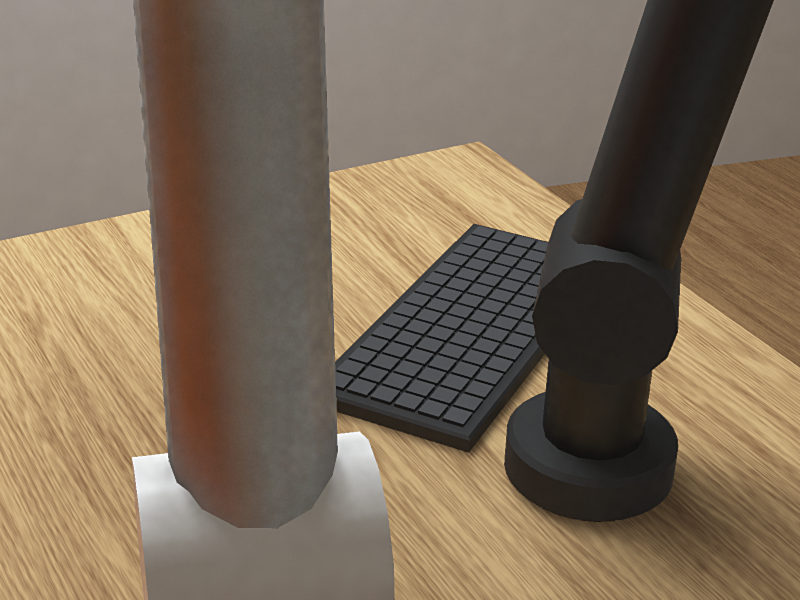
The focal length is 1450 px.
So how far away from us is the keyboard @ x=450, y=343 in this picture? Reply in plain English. I'd say 43.5 inches.
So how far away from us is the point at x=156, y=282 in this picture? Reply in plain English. I'd say 22.7 inches.
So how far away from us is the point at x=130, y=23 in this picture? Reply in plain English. I'd say 106.8 inches.
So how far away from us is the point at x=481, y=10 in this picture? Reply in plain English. I'd say 115.4 inches.
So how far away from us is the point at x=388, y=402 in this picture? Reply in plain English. I'd say 40.7 inches.
